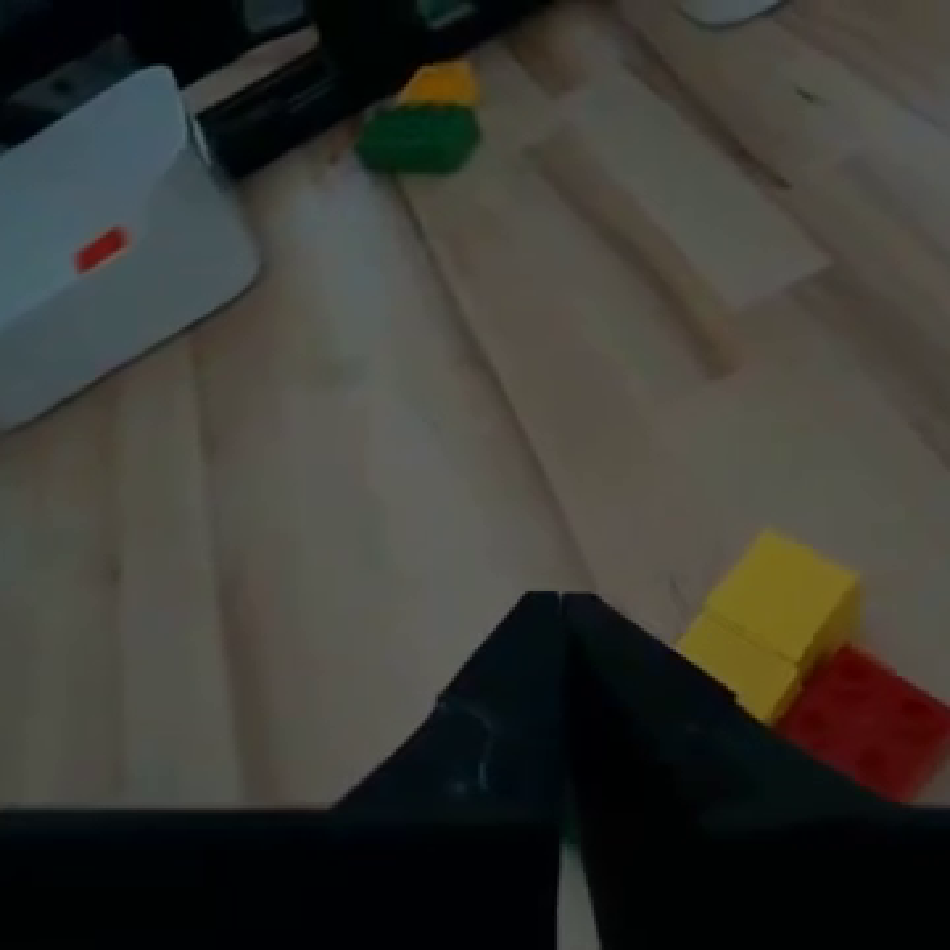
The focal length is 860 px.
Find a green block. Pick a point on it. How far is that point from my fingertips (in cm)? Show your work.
Where the fingertips would meet: at (567, 625), depth ≈ 10.9 cm
Green block: at (418, 135), depth ≈ 45.8 cm
Forward = object depth - fingertip depth = 45.8 - 10.9 = 34.9 cm
Right of the fingertips ≈ -4.6 cm
Down from the fingertips ≈ -20.2 cm
Total distance = √(forward² + right² + down²) = √(34.9² + (-4.6)² + (-20.2)²) = 40.6 cm
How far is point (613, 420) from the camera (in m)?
0.322
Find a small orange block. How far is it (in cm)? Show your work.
Pixel: (442, 83)
Edge pixels: (408, 82), (476, 84)
Size in the image = √((476 - 408)² + (84 - 82)²) = 68 px
Actual size ≈ 3.9 cm
Distance from the camera = focal length · actual size / size in the image = 860 · 3.9 / 68 = 49.3 cm
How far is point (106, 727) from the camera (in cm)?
32.7
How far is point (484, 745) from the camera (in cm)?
6.6
